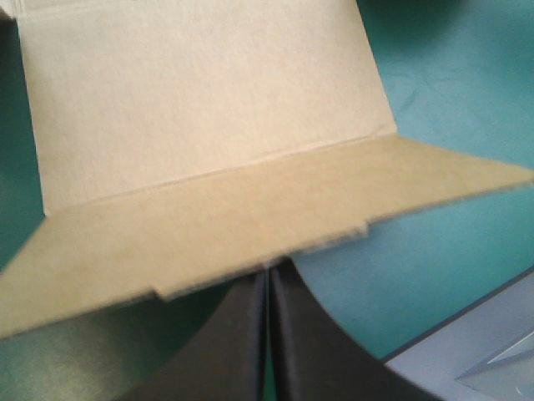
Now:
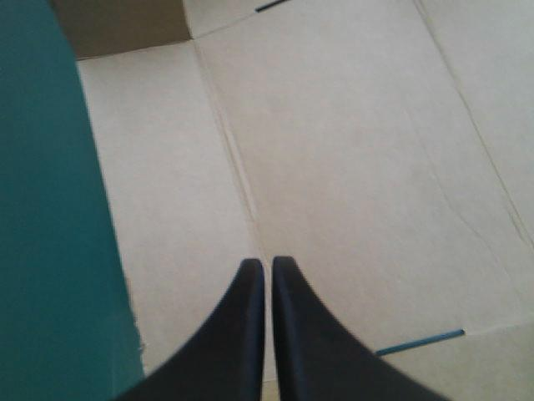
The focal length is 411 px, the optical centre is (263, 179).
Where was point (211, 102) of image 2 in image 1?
out of view
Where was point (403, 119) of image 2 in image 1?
out of view
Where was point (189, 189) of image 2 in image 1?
out of view
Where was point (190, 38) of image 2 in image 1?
out of view
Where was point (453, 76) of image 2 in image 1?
out of view
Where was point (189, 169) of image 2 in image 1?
out of view
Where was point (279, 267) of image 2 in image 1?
on the gripper
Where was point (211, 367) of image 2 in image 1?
on the gripper
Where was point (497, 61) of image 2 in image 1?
out of view
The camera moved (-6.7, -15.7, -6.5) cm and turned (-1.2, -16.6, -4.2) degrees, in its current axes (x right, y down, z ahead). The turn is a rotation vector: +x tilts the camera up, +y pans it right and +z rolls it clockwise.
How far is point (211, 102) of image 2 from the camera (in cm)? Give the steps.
Same point in image 1: out of view, so can't triangulate
Depth ≈ 34.5 cm
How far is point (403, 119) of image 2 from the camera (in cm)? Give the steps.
Same point in image 1: out of view, so can't triangulate
Depth ≈ 30.6 cm
